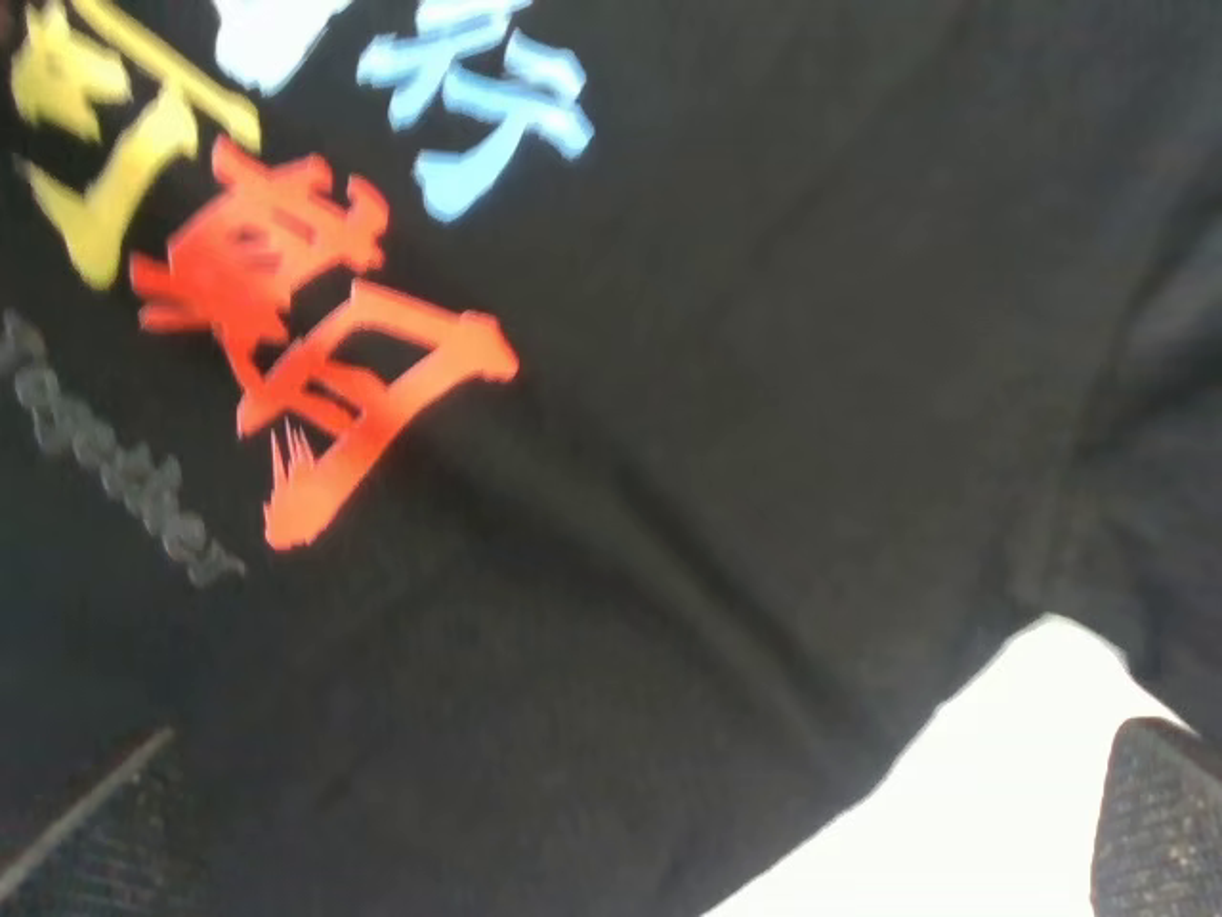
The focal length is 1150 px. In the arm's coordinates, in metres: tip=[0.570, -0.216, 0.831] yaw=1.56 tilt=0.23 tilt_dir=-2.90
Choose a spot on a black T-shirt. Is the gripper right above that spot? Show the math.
Black T-shirt: at (554, 415)
Where the gripper would land: (661, 551)
Error right in the picture ≈ -0.019 m
Error up in the picture ≈ 0.025 m
Picture right, in the arm's axes = (cos(yaw), sin(yaw)) = (cos(1.56), sin(1.56)) = (0.011, 1.000)
Picture up, in the arm's axes = (-sin(yaw), cos(yaw)) = (-1.000, 0.011)
Move = error right × picture right + error up × picture up = -0.019 × (0.011, 1.000) + 0.025 × (-1.000, 0.011) = (-0.025, -0.019) m
Goal = tip + move = (0.570, -0.216) + (-0.025, -0.019) = (0.545, -0.235) m
Length of the move = √((-0.025)² + (-0.019)²) = 0.031 m
Lined up (within 0.02 m)? 0.031 ≥ 0.02, so no
